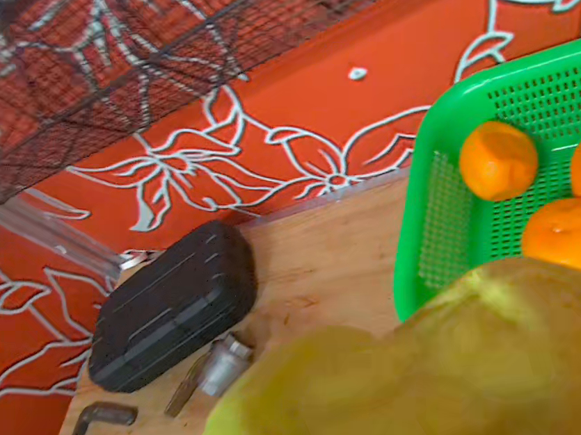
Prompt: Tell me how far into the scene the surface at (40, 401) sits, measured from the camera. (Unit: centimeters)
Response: about 82.3 cm

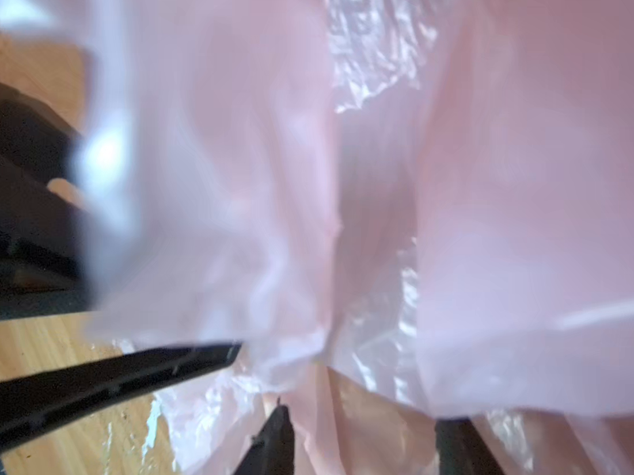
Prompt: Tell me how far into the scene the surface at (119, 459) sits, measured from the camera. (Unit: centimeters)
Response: about 23.8 cm

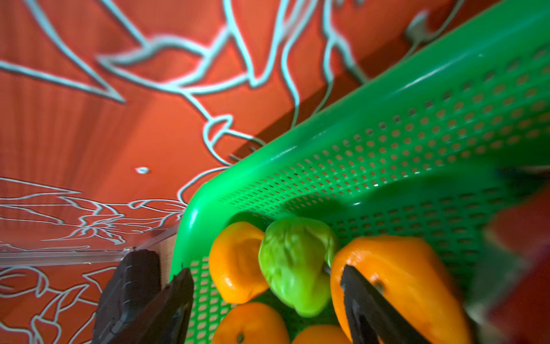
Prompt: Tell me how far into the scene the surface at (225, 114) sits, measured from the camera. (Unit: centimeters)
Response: about 20.1 cm

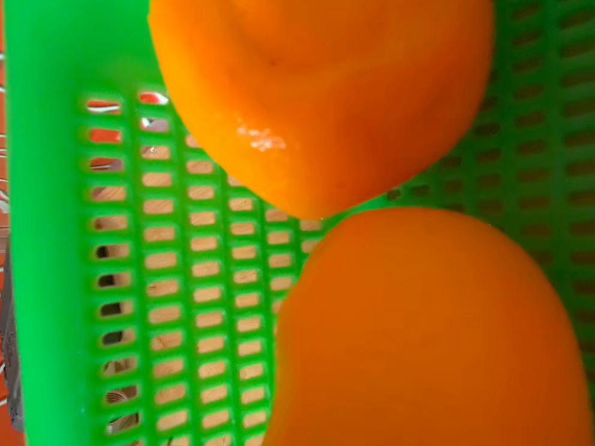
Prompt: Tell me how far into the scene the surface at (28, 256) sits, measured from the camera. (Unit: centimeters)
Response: about 11.4 cm

